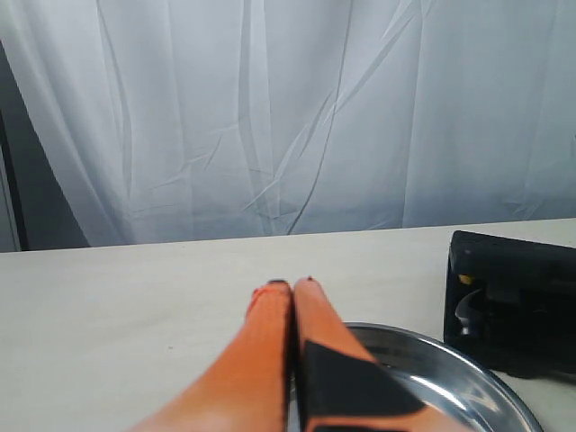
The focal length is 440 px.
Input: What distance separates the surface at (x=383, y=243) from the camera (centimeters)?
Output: About 62.0 centimeters.
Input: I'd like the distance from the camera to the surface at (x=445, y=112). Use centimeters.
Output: About 68.7 centimeters.
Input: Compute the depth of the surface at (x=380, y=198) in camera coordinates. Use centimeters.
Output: About 72.9 centimeters.
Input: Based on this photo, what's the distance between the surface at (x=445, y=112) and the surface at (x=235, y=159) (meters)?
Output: About 0.331 meters.
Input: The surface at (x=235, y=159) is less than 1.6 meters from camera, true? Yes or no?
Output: Yes.
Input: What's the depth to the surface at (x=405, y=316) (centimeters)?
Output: About 46.1 centimeters.
